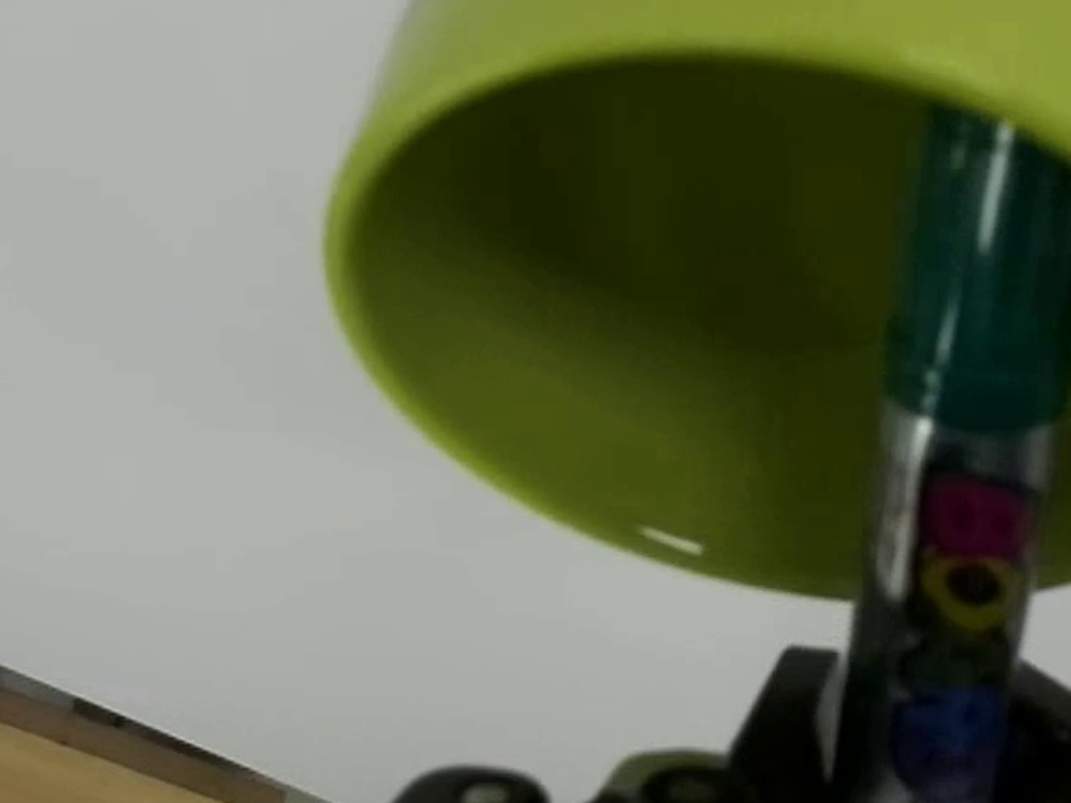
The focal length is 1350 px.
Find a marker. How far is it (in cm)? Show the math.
Pixel: (938, 677)
Opposite edges: (869, 540), (1034, 571)
Size in pixels = √((1034 − 869)² + (571 − 540)²) = 168 px
True size ≈ 1.7 cm
Distance = focal length × true size ÷ size in pixels = 1350 × 1.7 ÷ 168 = 13.7 cm
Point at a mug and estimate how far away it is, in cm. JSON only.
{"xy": [611, 241], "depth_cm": 16.9}
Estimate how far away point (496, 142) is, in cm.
15.1
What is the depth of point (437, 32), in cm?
10.7
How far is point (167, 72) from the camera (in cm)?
25.1
